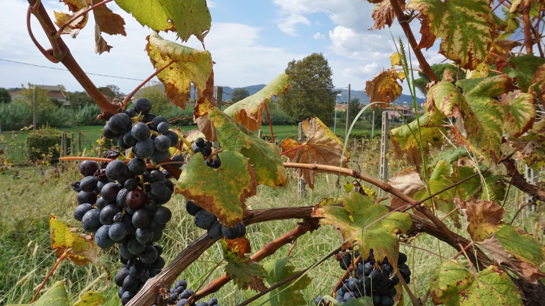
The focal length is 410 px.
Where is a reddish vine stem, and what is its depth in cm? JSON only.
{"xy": [263, 253], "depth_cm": 53.2}
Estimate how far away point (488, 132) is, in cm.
52.7
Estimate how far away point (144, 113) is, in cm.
41.5
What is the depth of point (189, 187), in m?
0.362
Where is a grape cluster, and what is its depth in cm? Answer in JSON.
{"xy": [129, 196], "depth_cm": 38.8}
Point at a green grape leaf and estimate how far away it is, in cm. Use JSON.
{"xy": [363, 219], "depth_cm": 48.8}
